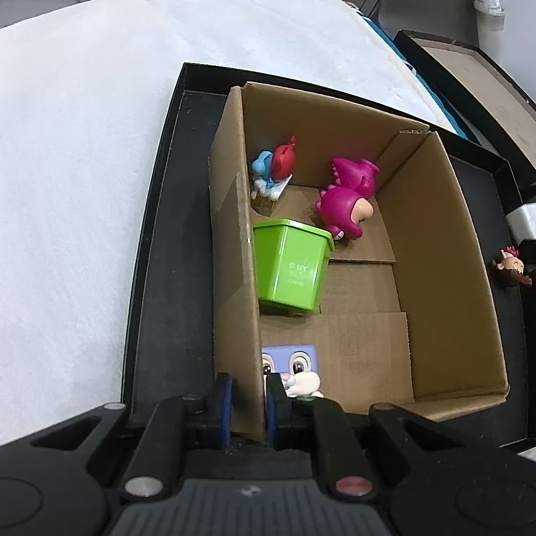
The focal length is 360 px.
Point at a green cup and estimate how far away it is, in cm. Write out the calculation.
Location: (292, 252)
Edges: (275, 307), (297, 222)
Span in pixels = √((297 − 275)² + (307 − 222)²) = 88 px
True span ≈ 5.3 cm
Depth = focal length × true span ÷ span in pixels = 360 × 5.3 ÷ 88 = 21.7 cm
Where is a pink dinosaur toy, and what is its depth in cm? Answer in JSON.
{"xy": [343, 208], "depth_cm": 24.9}
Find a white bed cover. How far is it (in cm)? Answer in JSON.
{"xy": [11, 154], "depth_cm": 24.4}
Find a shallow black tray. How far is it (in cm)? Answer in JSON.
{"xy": [169, 341], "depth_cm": 23.4}
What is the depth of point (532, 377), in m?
0.303
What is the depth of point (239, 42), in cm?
35.0
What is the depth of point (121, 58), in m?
0.302
